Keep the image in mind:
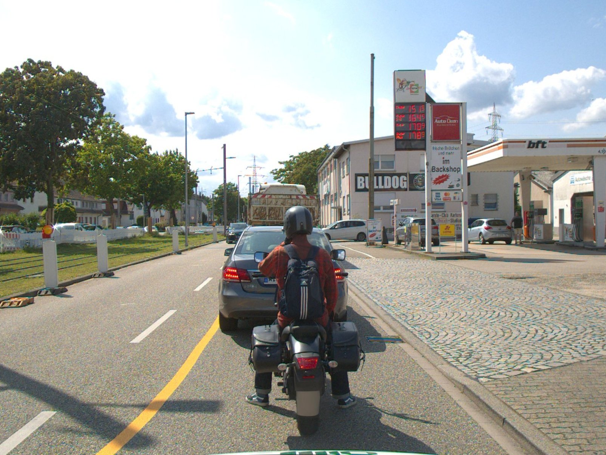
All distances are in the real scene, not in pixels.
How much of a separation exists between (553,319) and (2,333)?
813cm

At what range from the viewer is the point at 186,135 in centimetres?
4147

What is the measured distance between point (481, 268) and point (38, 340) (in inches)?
531

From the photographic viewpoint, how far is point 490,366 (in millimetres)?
6425

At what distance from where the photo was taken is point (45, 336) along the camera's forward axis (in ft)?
28.4

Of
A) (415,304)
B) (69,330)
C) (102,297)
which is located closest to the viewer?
(69,330)

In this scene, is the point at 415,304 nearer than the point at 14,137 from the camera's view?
Yes

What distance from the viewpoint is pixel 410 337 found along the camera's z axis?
8.38m

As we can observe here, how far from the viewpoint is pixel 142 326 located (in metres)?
9.16

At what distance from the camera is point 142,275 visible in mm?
18186

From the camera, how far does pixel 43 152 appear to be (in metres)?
38.6

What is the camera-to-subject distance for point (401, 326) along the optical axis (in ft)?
30.0

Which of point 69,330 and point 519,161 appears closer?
point 69,330

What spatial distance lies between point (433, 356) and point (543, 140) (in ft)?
79.5

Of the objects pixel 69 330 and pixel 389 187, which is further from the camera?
pixel 389 187

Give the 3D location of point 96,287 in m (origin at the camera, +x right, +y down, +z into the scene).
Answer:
(-5.16, 1.44, 15.25)

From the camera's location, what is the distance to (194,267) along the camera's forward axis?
20.7m

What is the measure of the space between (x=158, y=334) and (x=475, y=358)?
422cm

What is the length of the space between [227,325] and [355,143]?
4223 centimetres

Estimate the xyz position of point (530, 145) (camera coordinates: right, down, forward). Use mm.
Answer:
(10562, -3650, 28544)

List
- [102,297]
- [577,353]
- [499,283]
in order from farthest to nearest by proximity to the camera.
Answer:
1. [499,283]
2. [102,297]
3. [577,353]

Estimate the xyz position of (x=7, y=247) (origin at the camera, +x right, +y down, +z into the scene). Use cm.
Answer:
(-1613, 101, 3320)

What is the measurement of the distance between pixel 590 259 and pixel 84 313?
18.4 meters
